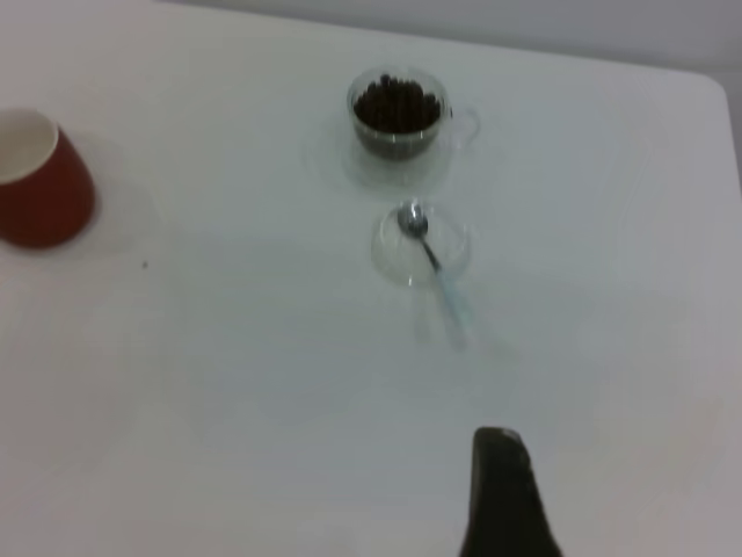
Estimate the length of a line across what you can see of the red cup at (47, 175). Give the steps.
Actual size ≈ 9.9 cm
Edge pixels: (47, 117), (47, 246)
Size in the image = 246 − 117 = 129 px
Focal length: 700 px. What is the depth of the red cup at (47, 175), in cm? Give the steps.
Depth = focal length × actual size ÷ size in the image = 700 × 9.9 ÷ 129 = 53.7 cm
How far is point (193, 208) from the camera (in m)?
0.603
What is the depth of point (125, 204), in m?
0.602
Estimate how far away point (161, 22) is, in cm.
71.7
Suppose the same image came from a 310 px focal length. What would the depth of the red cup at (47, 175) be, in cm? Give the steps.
Depth = focal length × actual size ÷ size in the image = 310 × 9.9 ÷ 129 = 23.8 cm
